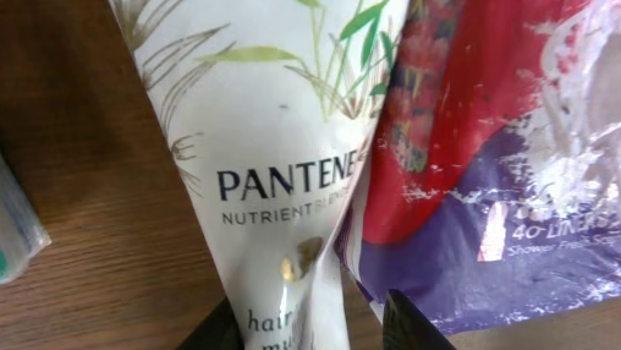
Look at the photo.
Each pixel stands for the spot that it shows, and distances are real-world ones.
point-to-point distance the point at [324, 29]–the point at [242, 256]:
5 centimetres
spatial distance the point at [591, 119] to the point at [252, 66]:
8 centimetres
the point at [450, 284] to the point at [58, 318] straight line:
12 centimetres
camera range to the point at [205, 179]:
8 centimetres
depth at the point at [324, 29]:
7 centimetres
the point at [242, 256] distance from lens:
8 centimetres
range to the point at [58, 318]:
13 centimetres
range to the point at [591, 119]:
9 centimetres
